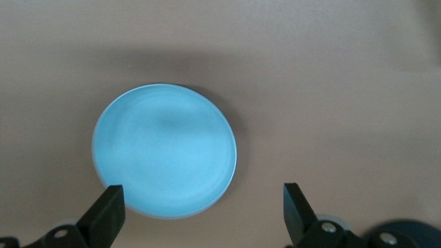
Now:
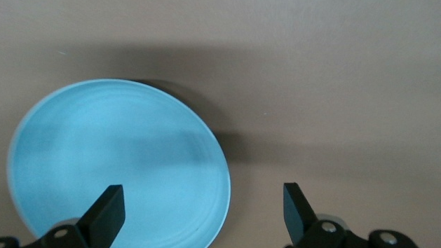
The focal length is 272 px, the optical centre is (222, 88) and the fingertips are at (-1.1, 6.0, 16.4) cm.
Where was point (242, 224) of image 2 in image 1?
[244, 182]
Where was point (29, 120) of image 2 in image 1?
[103, 116]
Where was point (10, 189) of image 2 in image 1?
[94, 161]
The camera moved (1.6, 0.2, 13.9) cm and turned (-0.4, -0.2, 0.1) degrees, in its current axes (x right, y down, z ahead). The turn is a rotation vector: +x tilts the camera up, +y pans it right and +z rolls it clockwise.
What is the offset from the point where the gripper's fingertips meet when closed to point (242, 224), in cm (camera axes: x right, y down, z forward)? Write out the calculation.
Same point in image 1: (244, 182)
Lens distortion: small
Without the rotation = (244, 182) rotated by (0.4, 0.2, -0.1) degrees = (245, 180)
Parallax in y = 180 - 224 = -44 px
Pixels from centre = 180 - 88 = 92 px
Depth = (focal length * move down - pixels from centre * move ahead) / parallax = (272 * 0.2 - 92 * 13.9) / (-44) = (54.4 - 1278.8) / (-44) = -1224.4 / (-44) = 27.8 cm
Right of the camera = (x - centre x) * depth / focal length = (242 - 222) * 27.8 / 272 = 2.0 cm
Down from the camera = (y - centre y) * depth / focal length = (224 - 88) * 27.8 / 272 = 13.9 cm
Offset = (right, down, depth) - fingertips = (2.0, 13.9, 27.8) - (-1.1, 6.0, 16.4) = (3.1, 7.9, 11.4) cm
Between the fingers? no
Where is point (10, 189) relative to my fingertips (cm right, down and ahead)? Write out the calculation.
Same point in image 1: (94, 161)
Lens distortion: small
Without the rotation = (94, 161) rotated by (0.4, 0.2, -0.1) degrees = (96, 159)
Parallax in x = 96 - 10 = 86 px
Pixels from centre = 96 - 222 = -126 px
Depth = (focal length * move right - pixels from centre * move ahead) / parallax = (272 * 1.6 - (-126) * 13.9) / 86 = (435.2 - (-1751.4)) / 86 = 2186.6 / 86 = 25.4 cm
Right of the camera: about -20.0 cm
Down from the camera: about 9.5 cm
Offset = (right, down, depth) - fingertips = (-20.0, 9.5, 25.4) - (-1.1, 6.0, 16.4) = (-18.9, 3.5, 9.0) cm
Between the fingers? no
